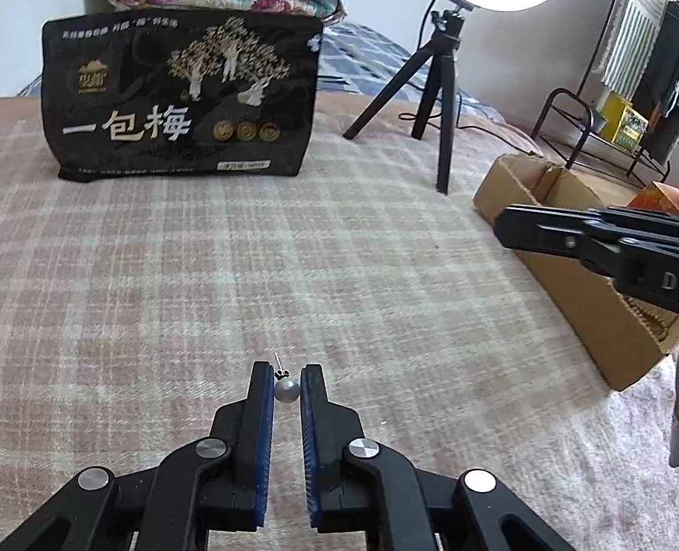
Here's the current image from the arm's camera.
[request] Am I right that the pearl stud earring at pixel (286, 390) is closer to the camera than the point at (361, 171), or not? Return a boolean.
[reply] true
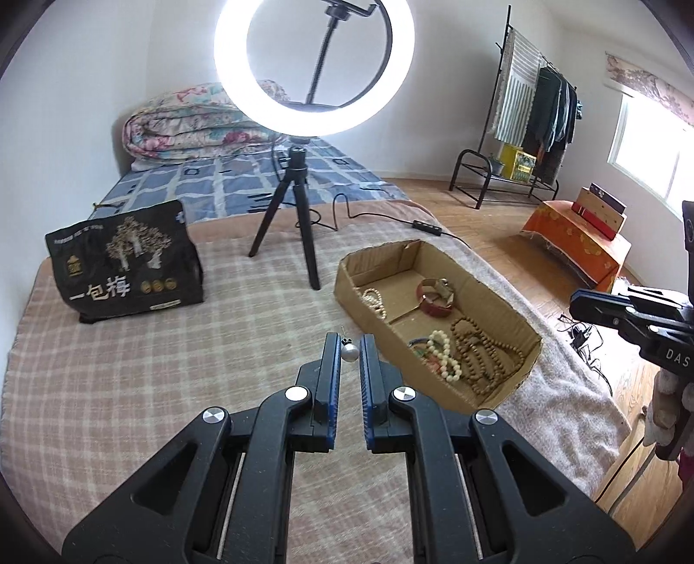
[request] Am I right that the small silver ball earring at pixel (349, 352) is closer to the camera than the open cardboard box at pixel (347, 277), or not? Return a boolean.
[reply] true
